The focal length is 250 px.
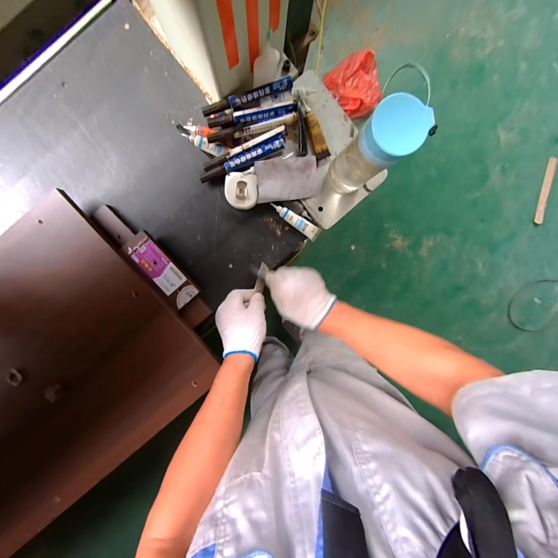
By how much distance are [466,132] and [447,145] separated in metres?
0.11

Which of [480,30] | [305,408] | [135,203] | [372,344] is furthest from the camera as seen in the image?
[480,30]

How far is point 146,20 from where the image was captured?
455 millimetres

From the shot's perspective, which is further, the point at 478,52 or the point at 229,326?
the point at 478,52

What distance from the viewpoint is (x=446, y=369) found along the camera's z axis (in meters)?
0.33

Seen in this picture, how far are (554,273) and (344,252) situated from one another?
1.09m

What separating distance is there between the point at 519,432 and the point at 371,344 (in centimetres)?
19.5

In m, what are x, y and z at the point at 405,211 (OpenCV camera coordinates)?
(0.658, -0.352, 1.317)

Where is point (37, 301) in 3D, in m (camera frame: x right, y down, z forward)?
(-0.428, 0.041, 0.449)

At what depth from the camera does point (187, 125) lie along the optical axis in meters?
0.48

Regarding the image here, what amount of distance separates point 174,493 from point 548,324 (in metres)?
1.86

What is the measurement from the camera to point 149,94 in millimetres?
464

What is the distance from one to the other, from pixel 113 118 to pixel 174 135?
0.11 meters

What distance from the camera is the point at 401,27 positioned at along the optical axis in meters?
1.22

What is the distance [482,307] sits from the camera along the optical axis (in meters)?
1.36

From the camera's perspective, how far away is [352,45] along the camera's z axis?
124.7 centimetres

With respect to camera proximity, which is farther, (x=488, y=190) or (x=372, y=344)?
(x=488, y=190)

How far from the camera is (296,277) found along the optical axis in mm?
450

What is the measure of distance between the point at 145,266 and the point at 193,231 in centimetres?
11.0

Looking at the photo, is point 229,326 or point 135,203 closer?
point 229,326

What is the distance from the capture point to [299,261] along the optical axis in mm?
1322

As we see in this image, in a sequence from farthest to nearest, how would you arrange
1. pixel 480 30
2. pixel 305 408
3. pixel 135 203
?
pixel 480 30 → pixel 135 203 → pixel 305 408

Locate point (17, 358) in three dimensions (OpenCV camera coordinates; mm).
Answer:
(-481, 147, 466)
